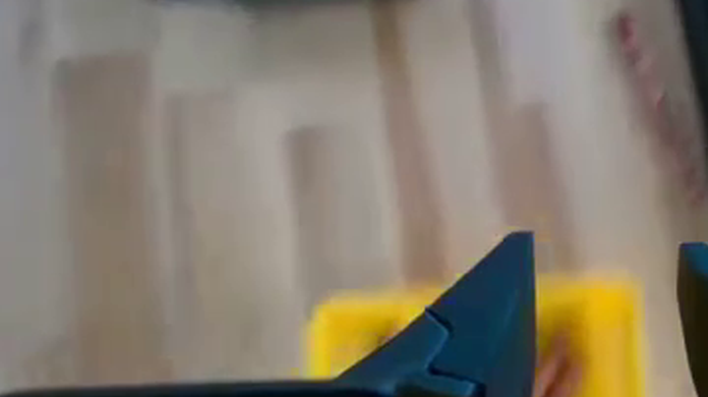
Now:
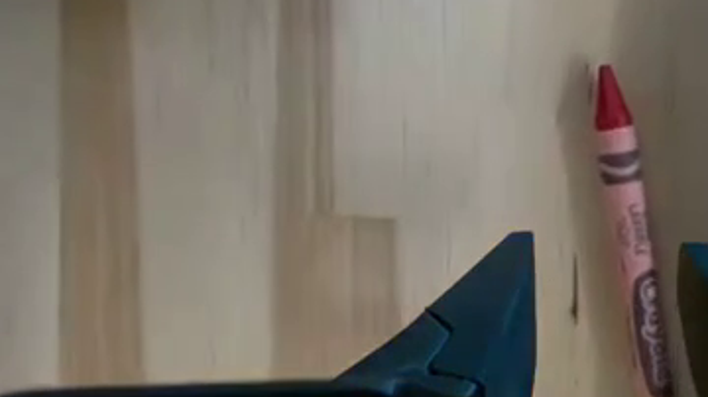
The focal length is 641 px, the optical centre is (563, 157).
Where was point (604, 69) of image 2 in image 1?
[621, 14]
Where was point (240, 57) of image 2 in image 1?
[452, 40]
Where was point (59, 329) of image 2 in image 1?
[389, 182]
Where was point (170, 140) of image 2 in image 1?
[426, 83]
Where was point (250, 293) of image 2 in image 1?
[476, 148]
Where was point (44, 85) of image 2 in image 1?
[366, 69]
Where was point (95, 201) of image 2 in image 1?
[397, 118]
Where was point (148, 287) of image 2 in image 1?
[427, 154]
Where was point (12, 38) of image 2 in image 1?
[350, 51]
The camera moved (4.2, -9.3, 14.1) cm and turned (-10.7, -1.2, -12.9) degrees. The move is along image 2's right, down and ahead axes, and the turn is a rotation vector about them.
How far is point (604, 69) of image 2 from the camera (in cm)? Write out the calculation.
Same point in image 1: (621, 14)
Lens distortion: small
With the camera's turn undone = (621, 14) rotated by (10.7, 1.2, 12.9) degrees = (685, -99)
Parallax in y = -99 - 69 = -168 px
Pixels from centre = -99 - 157 = -256 px
Depth = (focal length * move down - pixels from centre * move ahead) / parallax = (641 * (-9.3) - (-256) * 14.1) / (-168) = (-5961.3 - (-3609.6)) / (-168) = -2351.7 / (-168) = 14.0 cm
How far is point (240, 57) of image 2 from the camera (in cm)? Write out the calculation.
Same point in image 1: (452, 40)
Lens distortion: small
With the camera's turn undone = (452, 40) rotated by (10.7, 1.2, 12.9) degrees = (504, -110)
Parallax in x = 504 - 240 = 264 px
Pixels from centre = 504 - 563 = -59 px
Depth = (focal length * move right - pixels from centre * move ahead) / parallax = (641 * 4.2 - (-59) * 14.1) / 264 = (2692.2 - (-831.9)) / 264 = 3524.1 / 264 = 13.3 cm
